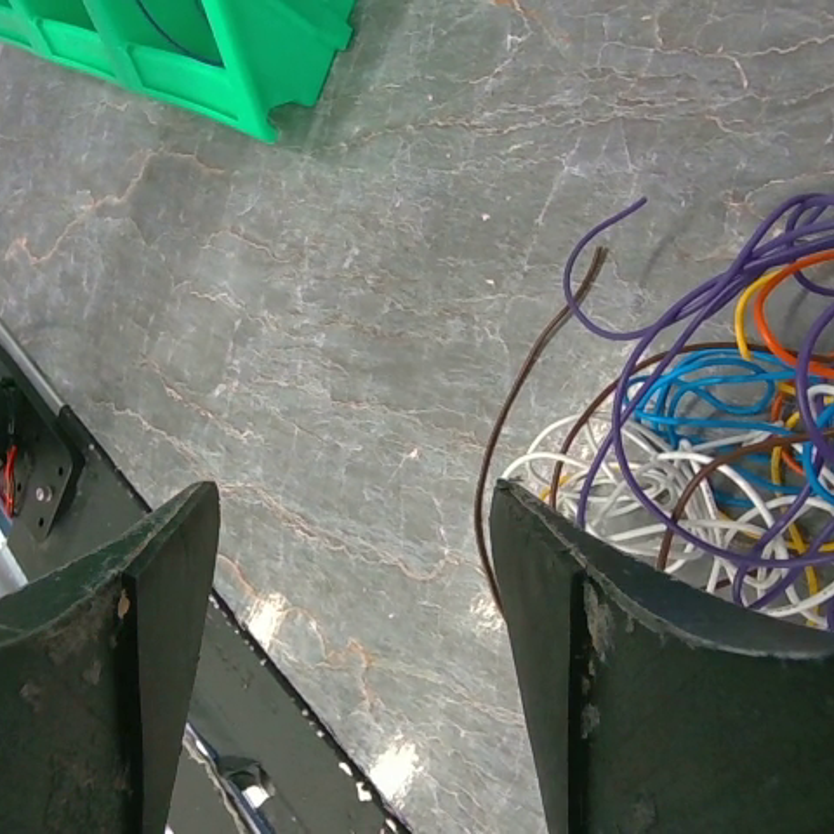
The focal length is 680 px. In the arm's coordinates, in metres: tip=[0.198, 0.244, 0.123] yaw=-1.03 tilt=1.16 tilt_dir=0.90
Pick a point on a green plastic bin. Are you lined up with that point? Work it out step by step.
Green plastic bin: pixel (219, 70)
Where the gripper would land if lowered straight down: (555, 505)
Error right in the picture ~ -0.120 m
Error up in the picture ~ 0.192 m
Picture right, in the arm's axes = (cos(yaw), sin(yaw)) = (cos(-1.03), sin(-1.03)) = (0.515, -0.857)
Picture up, in the arm's axes = (-sin(yaw), cos(yaw)) = (0.857, 0.515)
Move = error right * picture right + error up * picture up = -0.120 * (0.515, -0.857) + 0.192 * (0.857, 0.515) = (0.103, 0.202) m
Goal = tip + move = (0.198, 0.244) + (0.103, 0.202) = (0.301, 0.446) m
Length of the move = sqrt(0.103**2 + 0.202**2) = 0.227 m
Lined up (within 0.02 m)? 0.227 >= 0.02, so no
